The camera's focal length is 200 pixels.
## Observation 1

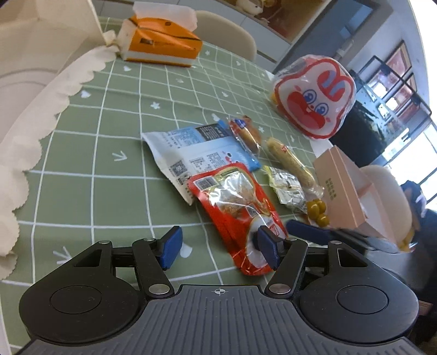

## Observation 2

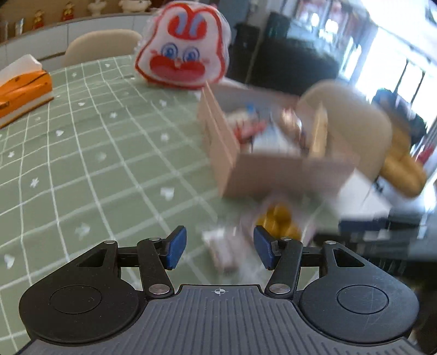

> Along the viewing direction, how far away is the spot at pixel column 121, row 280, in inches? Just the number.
2.4
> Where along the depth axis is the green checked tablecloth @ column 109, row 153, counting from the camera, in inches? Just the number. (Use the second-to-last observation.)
7.0
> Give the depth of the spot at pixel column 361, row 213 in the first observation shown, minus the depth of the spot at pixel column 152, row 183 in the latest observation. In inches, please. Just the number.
1.4
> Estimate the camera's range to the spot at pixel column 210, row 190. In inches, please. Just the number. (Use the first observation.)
7.2
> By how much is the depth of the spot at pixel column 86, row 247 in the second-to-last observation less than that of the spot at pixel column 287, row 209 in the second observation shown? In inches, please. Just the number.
3.7
